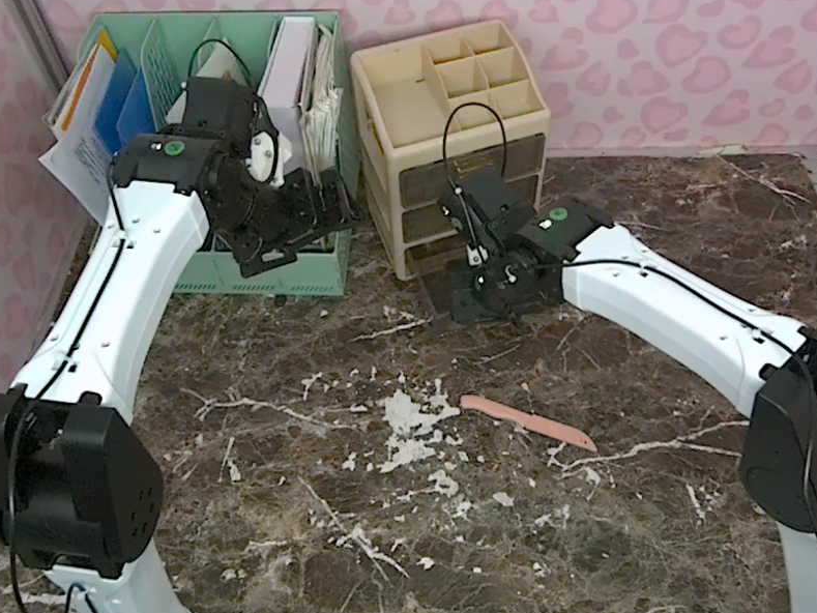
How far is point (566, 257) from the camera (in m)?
0.620
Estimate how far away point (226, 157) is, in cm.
62.0
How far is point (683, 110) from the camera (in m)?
1.219
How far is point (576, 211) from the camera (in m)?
0.657
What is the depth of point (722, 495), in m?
0.890
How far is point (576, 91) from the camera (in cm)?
118.5
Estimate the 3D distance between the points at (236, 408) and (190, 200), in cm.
46.9
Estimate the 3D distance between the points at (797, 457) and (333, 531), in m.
0.542
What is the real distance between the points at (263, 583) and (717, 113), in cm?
92.8
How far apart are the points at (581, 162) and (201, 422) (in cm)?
69.0
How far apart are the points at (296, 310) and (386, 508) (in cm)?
30.2
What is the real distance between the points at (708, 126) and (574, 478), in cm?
62.7
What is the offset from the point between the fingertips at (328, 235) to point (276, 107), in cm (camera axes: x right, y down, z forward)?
-7.6, -15.5, 10.0
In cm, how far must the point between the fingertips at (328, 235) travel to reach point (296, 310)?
24.6
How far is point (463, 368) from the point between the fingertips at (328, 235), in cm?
27.3
